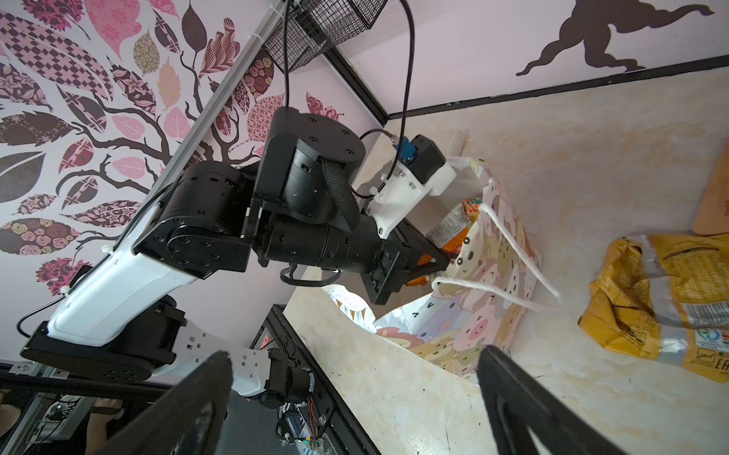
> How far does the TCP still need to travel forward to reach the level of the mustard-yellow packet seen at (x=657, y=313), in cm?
13.5 cm more.
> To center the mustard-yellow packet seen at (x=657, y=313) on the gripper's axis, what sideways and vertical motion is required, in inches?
It's 12.9 in right and 4.9 in down.
